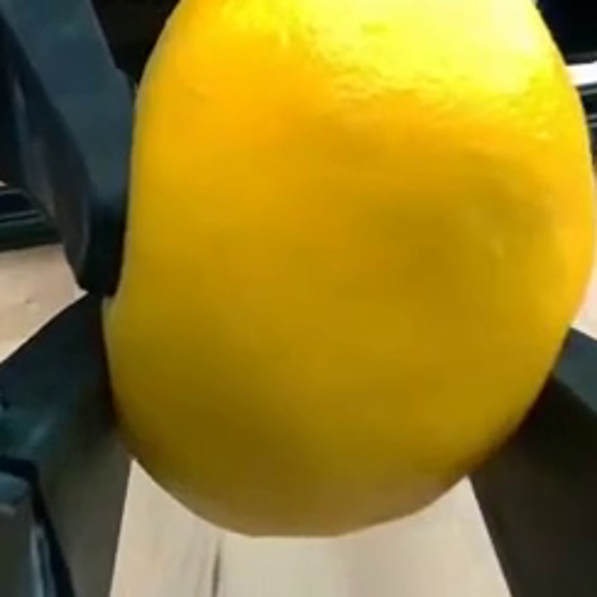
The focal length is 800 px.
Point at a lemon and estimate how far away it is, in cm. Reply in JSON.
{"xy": [360, 241], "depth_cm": 7.0}
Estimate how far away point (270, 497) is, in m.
0.08
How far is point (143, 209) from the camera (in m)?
0.07
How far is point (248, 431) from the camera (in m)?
0.08
